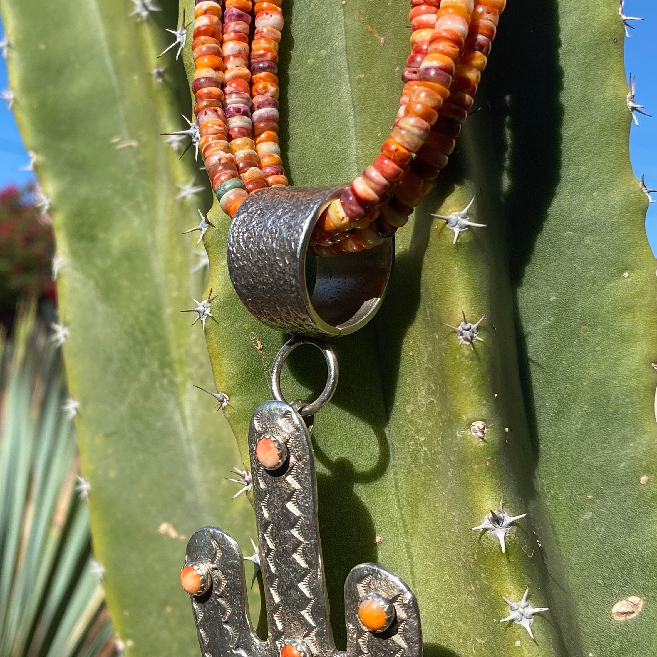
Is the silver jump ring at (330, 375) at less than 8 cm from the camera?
no

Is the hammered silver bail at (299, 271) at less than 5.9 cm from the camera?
no

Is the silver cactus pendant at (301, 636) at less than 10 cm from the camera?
no

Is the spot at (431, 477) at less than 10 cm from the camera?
no

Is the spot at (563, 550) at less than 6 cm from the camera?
no

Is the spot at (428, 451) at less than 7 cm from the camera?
no

